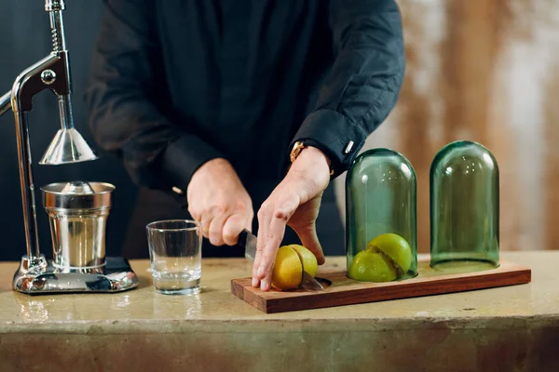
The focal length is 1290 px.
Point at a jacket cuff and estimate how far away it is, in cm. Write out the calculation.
Pixel: (332, 138)
Edges: (305, 119), (357, 153)
Size in pixels = √((357 - 305)² + (153 - 119)²) = 62 px
Actual size ≈ 9.0 cm
Distance from the camera = focal length × actual size / size in pixels = 1290 × 9.0 / 62 = 187.3 cm
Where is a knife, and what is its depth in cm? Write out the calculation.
Pixel: (252, 254)
Edges: (238, 237), (322, 289)
Size in pixels = √((322 - 238)² + (289 - 237)²) = 99 px
Actual size ≈ 13.4 cm
Distance from the camera = focal length × actual size / size in pixels = 1290 × 13.4 / 99 = 174.6 cm
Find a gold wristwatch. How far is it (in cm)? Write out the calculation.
Pixel: (298, 152)
Edges: (293, 148), (333, 172)
Size in pixels = √((333 - 293)² + (172 - 148)²) = 47 px
Actual size ≈ 6.7 cm
Distance from the camera = focal length × actual size / size in pixels = 1290 × 6.7 / 47 = 183.9 cm
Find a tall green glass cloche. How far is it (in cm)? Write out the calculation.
Pixel: (381, 218)
Edges: (380, 149), (381, 281)
Size in pixels = √((381 - 380)² + (281 - 149)²) = 132 px
Actual size ≈ 18.2 cm
Distance from the camera = focal length × actual size / size in pixels = 1290 × 18.2 / 132 = 177.9 cm
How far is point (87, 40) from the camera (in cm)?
225.2
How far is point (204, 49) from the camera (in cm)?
219.2
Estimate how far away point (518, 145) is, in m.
2.452
